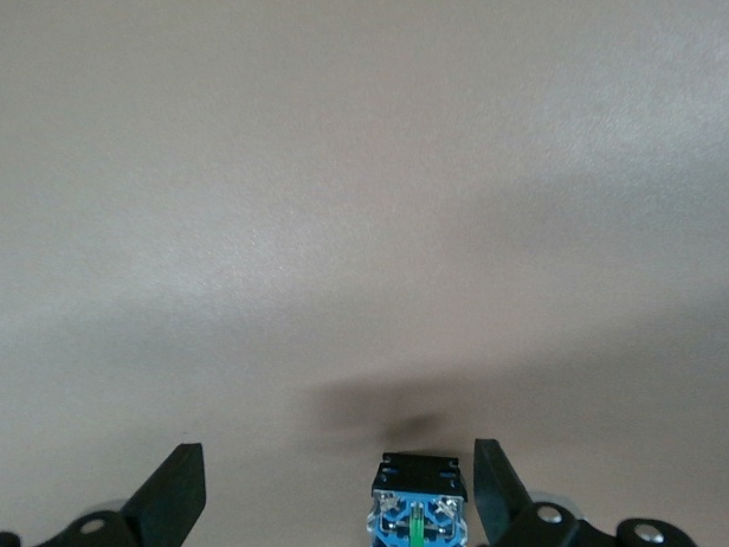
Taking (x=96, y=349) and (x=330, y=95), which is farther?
(x=96, y=349)

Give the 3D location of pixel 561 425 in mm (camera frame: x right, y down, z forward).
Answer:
(77, 60, 177)

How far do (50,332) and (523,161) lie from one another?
215mm

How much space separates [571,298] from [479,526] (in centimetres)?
9.9

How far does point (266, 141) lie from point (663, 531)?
6.78 inches

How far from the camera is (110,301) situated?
200 millimetres

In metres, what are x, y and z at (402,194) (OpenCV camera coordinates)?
(0.015, -0.030, 0.178)

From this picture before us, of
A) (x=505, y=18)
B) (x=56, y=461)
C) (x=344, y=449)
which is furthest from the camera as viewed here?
(x=56, y=461)

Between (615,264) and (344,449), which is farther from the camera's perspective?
(344,449)

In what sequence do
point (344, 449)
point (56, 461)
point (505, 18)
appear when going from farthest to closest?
point (56, 461) > point (344, 449) > point (505, 18)

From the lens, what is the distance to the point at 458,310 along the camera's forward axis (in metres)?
0.179

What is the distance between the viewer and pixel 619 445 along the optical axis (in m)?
0.174

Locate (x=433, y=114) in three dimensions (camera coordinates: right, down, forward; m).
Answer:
(0.026, -0.060, 0.173)

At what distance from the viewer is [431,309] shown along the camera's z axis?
0.180m

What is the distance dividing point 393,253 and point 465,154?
0.153ft

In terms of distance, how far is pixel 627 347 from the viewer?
0.559 feet

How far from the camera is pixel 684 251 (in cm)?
16.5

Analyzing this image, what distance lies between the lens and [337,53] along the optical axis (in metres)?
0.176

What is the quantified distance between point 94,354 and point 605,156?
0.741 feet

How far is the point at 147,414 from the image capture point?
20.2 cm

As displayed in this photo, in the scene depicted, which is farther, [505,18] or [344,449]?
[344,449]

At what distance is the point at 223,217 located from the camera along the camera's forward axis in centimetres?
18.9

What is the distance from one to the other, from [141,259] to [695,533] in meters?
0.247
